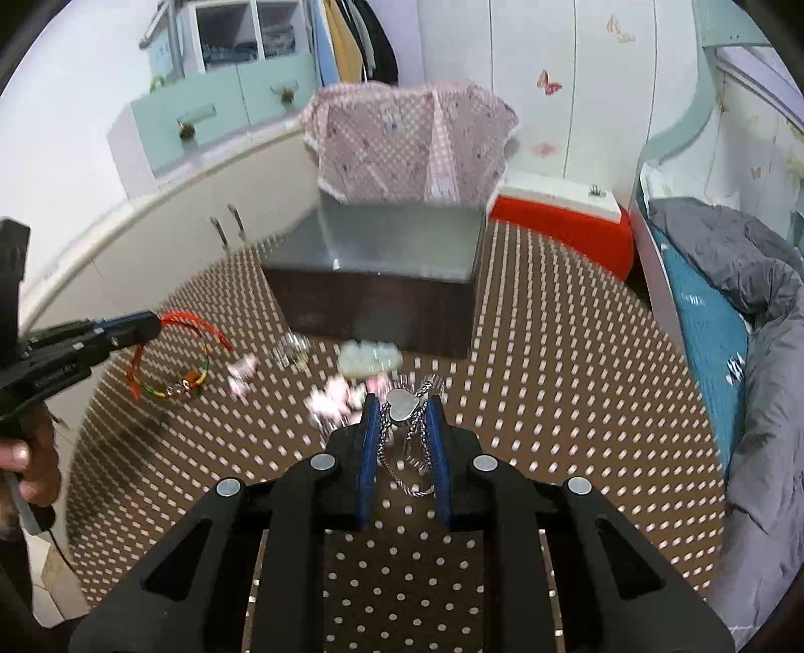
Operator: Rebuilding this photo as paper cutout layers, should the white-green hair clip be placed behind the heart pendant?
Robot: yes
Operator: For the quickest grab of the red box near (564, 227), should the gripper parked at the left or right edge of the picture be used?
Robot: right
